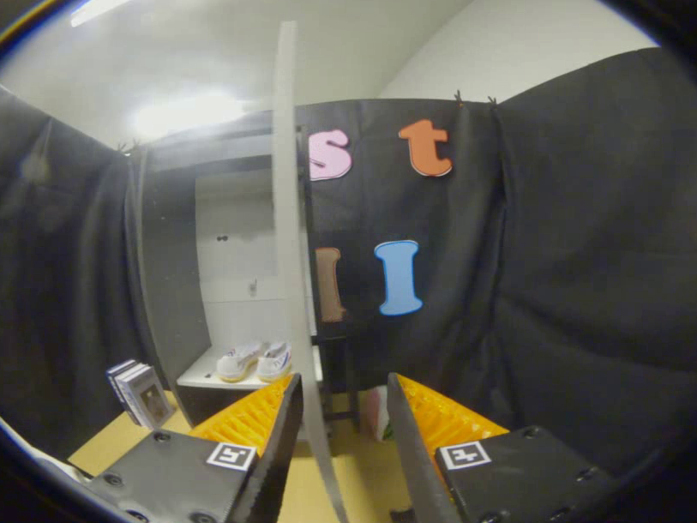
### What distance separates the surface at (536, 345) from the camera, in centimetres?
Around 70.2 centimetres.

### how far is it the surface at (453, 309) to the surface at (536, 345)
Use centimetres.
Around 32.6 centimetres.

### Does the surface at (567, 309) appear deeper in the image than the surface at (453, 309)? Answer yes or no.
No.

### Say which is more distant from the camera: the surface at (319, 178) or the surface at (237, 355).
The surface at (319, 178).

